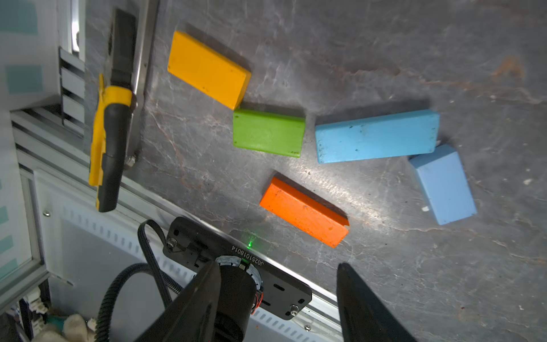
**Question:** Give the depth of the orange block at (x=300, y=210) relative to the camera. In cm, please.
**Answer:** 18.7 centimetres from the camera.

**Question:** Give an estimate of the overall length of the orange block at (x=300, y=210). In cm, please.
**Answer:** 8.9 centimetres end to end.

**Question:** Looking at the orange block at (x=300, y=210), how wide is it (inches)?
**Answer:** Close to 1.3 inches.

